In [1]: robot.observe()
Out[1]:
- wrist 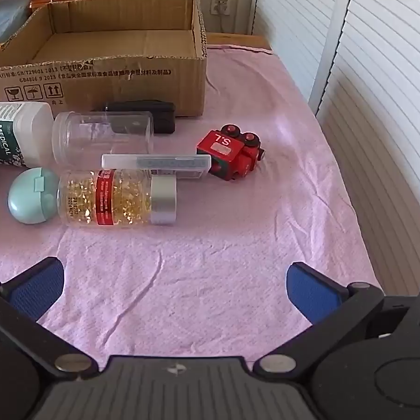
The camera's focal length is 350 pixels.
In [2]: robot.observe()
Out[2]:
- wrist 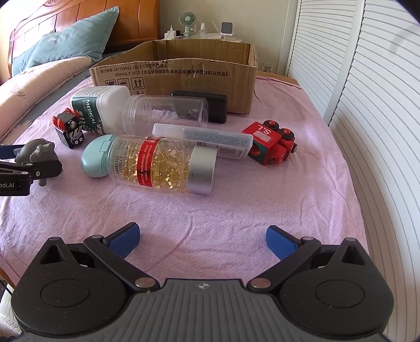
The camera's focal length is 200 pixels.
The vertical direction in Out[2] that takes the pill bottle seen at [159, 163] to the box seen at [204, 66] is up.
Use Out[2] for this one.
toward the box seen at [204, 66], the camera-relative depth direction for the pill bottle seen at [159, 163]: farther
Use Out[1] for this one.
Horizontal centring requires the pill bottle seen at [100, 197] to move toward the right.
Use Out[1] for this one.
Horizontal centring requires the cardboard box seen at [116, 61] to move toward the right.
